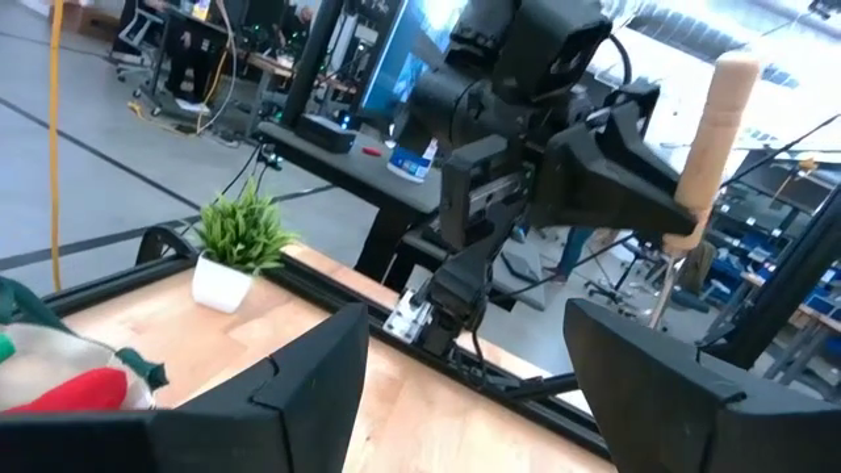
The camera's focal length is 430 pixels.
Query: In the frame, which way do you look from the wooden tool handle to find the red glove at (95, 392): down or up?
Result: down
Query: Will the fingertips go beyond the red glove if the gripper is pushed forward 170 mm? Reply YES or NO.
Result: YES
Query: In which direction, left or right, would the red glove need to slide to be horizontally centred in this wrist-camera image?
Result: right
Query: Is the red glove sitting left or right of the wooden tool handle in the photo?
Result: left
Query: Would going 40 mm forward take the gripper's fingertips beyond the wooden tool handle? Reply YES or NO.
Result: NO
